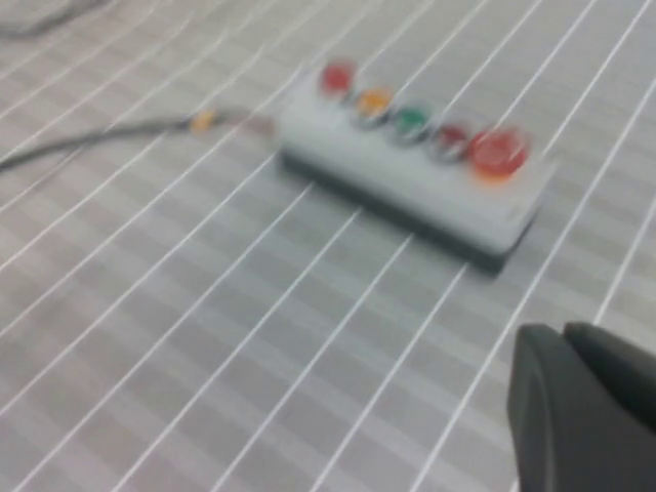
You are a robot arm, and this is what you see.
Q: the depth at the button switch at (337, 75)?
1: 466 millimeters
2: 809 millimeters
3: 1406 millimeters
4: 268 millimeters
A: 1
Q: What's the extra depth of the point at (35, 188) beyond the point at (34, 397)?
1: 184 millimeters
2: 71 millimeters
3: 114 millimeters
A: 3
Q: What's the camera's distance to the point at (452, 108)?
1: 567 millimeters
2: 1717 millimeters
3: 987 millimeters
A: 1
